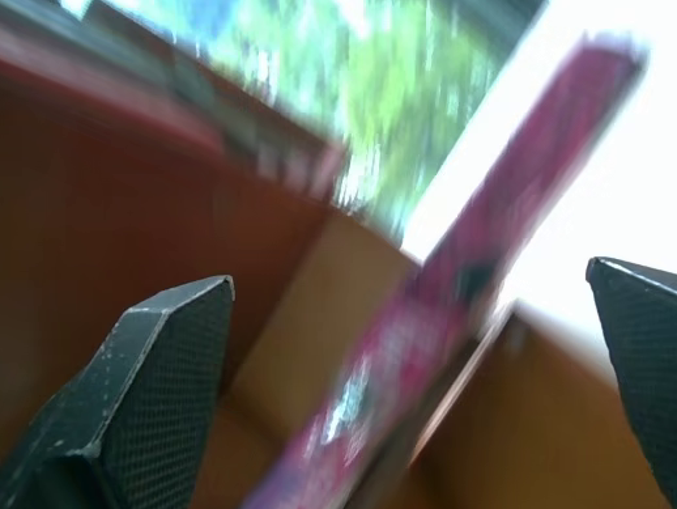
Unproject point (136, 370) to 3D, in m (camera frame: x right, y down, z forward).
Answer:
(-0.025, 0.015, 0.066)

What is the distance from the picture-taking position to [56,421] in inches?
2.40

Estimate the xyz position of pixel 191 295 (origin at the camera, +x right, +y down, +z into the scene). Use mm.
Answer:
(-24, 7, 86)

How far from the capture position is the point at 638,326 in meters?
0.083

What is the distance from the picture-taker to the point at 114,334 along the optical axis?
0.244 ft

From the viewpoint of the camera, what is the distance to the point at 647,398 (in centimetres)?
8.0

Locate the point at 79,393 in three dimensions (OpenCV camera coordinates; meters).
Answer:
(-0.032, 0.017, 0.064)

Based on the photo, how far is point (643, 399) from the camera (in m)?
0.081

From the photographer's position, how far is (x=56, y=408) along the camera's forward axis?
0.063 m

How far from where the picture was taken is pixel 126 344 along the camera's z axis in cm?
7.0

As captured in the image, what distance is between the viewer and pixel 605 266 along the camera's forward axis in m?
0.096

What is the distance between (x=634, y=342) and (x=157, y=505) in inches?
3.07

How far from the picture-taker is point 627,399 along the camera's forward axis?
0.086 meters
